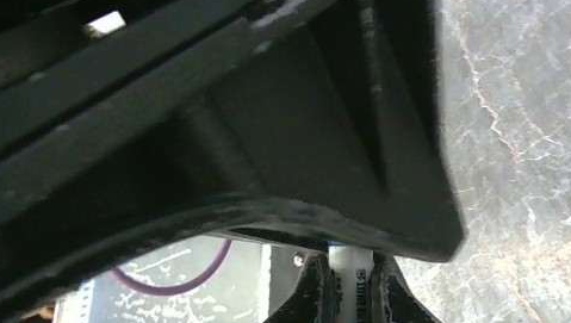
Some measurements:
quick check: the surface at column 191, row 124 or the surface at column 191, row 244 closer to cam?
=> The surface at column 191, row 124
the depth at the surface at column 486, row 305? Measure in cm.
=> 26.7 cm
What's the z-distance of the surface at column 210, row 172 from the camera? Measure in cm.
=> 7.2 cm
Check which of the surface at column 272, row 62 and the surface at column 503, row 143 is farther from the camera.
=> The surface at column 503, row 143
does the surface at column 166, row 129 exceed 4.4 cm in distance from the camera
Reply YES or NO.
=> YES
